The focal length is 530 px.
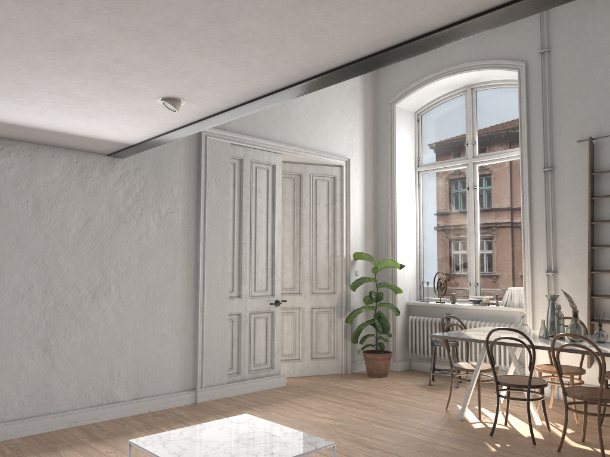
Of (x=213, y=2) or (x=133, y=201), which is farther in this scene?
(x=133, y=201)

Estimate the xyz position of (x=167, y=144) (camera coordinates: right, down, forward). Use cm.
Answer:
(-142, -91, 543)

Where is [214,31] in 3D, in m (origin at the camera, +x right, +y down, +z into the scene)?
(-0.41, -0.92, 2.40)

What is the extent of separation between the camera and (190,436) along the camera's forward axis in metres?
3.12

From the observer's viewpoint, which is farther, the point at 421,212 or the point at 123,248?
the point at 421,212

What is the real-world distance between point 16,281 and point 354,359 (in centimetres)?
437

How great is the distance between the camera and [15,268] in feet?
14.5

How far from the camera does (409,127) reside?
7.75 meters

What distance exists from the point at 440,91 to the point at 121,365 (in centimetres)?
542

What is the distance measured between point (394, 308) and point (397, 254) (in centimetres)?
87

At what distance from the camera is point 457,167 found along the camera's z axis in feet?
24.0

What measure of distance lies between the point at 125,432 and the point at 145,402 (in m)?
0.63

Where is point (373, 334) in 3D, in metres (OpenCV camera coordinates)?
(0.90, 1.34, 7.01)

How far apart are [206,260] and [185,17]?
3663 millimetres

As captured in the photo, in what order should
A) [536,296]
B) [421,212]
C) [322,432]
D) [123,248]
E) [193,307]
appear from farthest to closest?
[421,212] > [536,296] > [193,307] > [123,248] > [322,432]

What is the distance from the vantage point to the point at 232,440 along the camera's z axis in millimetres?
3049

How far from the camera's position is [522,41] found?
6.23m

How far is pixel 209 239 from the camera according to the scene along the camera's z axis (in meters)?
5.73

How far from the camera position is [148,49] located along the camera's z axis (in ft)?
8.55

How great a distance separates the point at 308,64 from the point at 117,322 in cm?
332

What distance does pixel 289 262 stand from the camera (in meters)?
6.93

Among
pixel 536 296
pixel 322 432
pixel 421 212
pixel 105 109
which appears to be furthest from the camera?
pixel 421 212

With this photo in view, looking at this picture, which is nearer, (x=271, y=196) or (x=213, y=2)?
(x=213, y=2)
